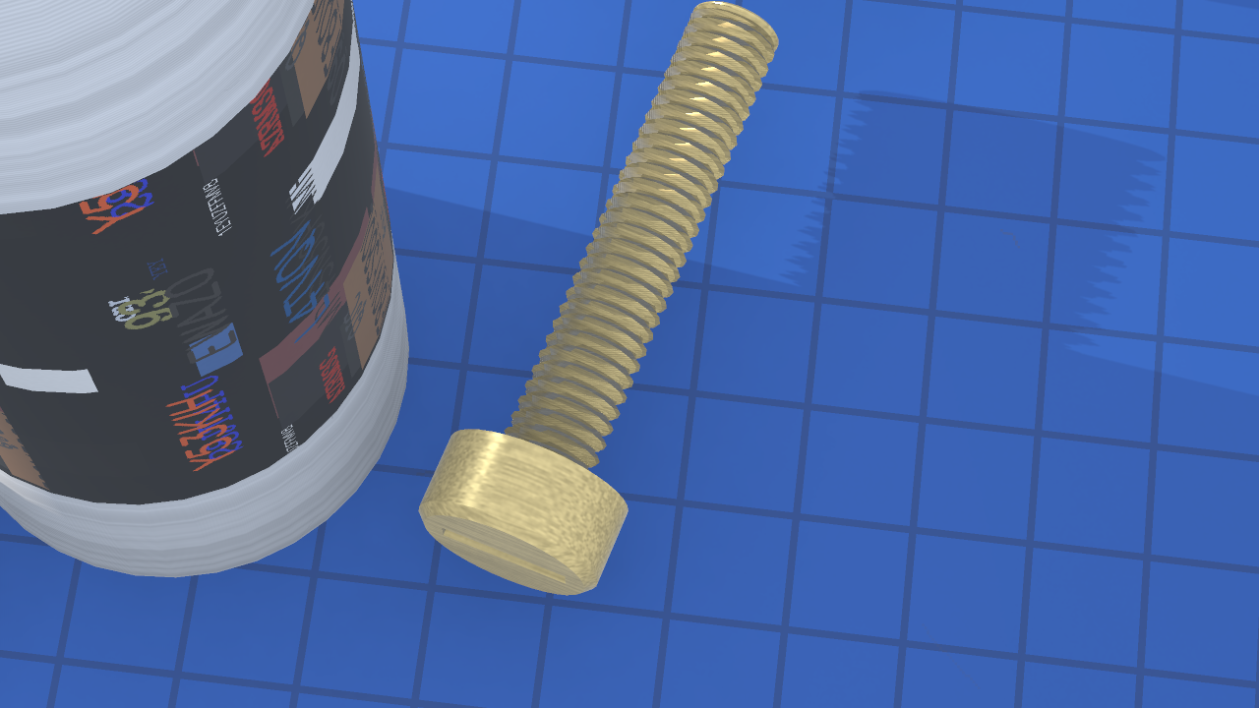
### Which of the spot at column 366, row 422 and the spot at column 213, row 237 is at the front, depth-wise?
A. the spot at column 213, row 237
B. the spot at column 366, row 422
A

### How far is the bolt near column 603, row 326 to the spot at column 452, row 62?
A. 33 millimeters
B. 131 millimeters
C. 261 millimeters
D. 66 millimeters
D

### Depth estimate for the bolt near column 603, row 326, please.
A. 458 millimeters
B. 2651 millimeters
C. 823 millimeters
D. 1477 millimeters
A

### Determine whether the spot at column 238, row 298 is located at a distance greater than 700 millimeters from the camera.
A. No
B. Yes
A

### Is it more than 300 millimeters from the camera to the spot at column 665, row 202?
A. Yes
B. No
A

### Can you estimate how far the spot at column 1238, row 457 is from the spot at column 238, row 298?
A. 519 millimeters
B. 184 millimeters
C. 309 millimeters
B

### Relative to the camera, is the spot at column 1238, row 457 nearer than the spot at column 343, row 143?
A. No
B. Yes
A

